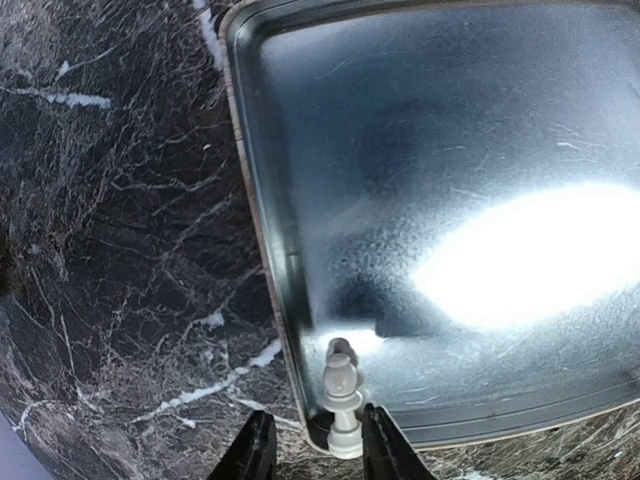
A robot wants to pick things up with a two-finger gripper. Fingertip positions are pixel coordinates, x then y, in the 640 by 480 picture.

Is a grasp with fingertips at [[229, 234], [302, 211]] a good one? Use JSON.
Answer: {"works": false, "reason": "misses"}

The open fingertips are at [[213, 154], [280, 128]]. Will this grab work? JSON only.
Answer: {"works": true}

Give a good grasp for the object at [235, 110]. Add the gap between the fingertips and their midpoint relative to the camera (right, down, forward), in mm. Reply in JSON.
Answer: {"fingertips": [[211, 155], [288, 136]], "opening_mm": 28, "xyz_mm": [-21, -31, 109]}

